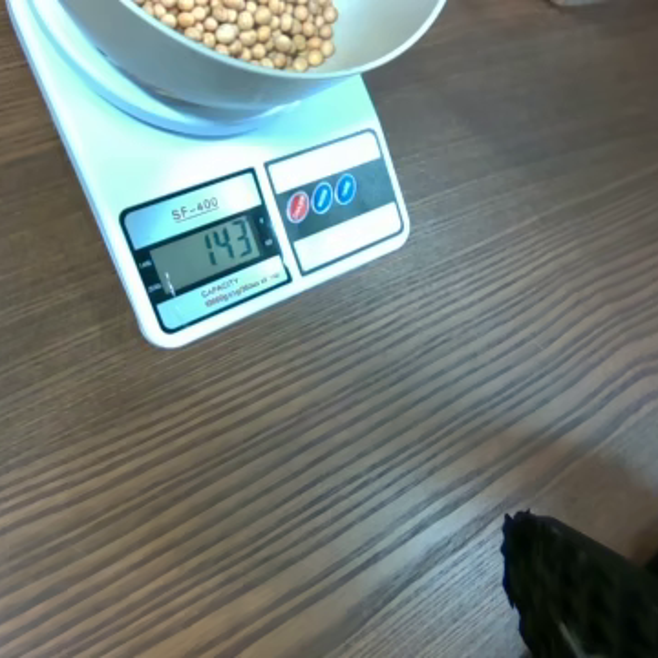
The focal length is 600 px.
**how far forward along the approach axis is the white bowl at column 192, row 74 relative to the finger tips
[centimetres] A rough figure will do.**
14 centimetres

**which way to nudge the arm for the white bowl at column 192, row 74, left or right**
left

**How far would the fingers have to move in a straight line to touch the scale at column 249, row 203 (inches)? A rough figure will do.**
8 inches

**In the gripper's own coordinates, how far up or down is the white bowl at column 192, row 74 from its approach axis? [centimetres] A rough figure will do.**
up by 6 centimetres

